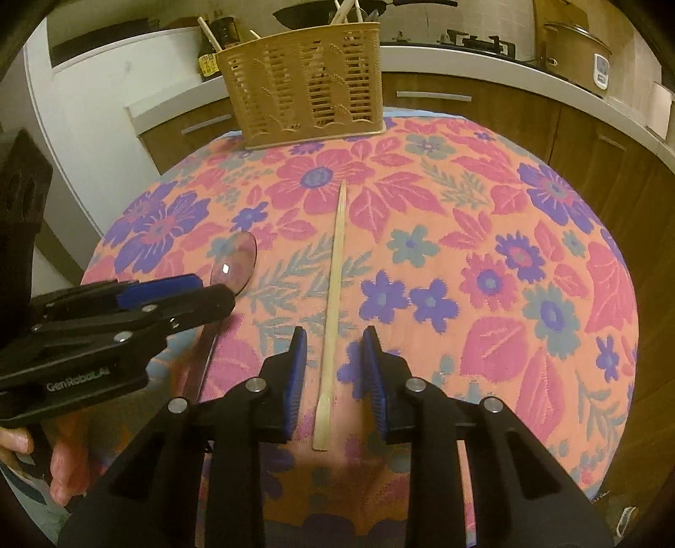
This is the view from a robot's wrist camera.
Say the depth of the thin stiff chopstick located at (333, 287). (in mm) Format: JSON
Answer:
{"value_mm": 153}
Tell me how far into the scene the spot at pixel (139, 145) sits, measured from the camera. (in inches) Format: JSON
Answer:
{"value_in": 18.5}
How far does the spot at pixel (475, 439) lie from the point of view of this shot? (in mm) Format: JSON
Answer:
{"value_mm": 59}
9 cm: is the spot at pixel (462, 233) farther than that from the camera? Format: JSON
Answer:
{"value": true}
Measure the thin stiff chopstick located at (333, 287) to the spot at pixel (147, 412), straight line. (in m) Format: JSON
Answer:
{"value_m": 0.146}
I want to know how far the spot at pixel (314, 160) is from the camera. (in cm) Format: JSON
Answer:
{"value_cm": 25.5}
